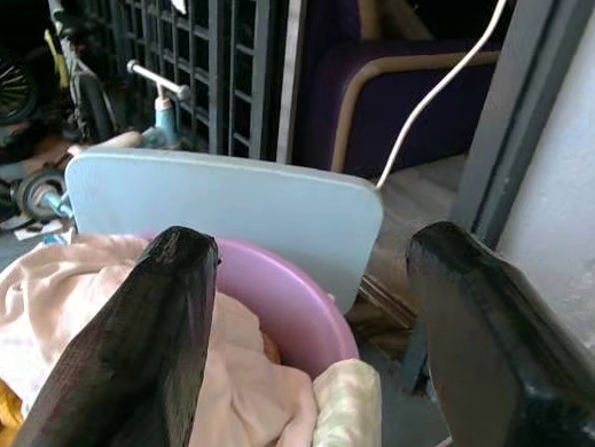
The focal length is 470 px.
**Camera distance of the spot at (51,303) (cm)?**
around 32.5 cm

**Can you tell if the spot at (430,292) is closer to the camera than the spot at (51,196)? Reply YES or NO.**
YES

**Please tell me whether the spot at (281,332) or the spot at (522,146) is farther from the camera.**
the spot at (522,146)

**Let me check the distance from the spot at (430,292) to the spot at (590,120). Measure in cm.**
around 69.3 cm

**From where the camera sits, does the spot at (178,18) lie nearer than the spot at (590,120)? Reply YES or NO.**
NO

